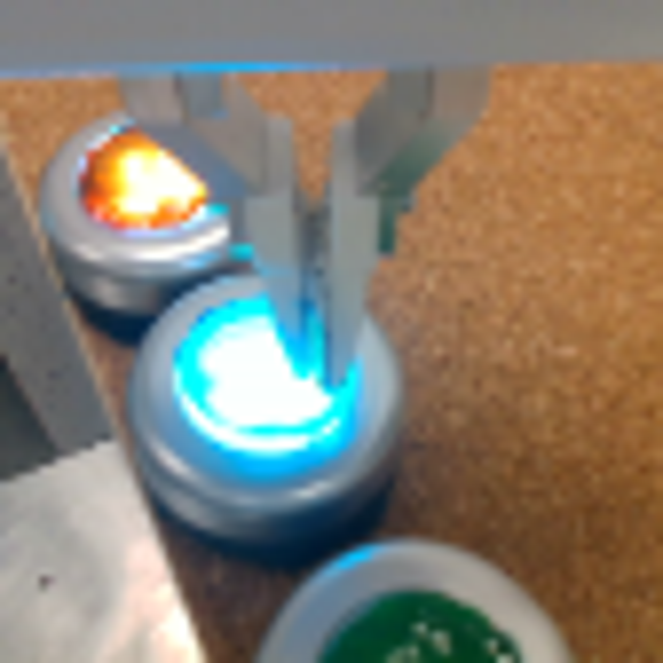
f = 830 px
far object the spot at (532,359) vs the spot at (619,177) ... the spot at (619,177)
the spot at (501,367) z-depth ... 24.3 cm
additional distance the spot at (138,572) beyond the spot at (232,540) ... 42.9 cm
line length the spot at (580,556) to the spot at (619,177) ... 13.8 cm
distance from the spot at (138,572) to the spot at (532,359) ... 46.2 cm
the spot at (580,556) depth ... 21.2 cm
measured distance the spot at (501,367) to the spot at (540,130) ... 10.3 cm
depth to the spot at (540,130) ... 29.9 cm
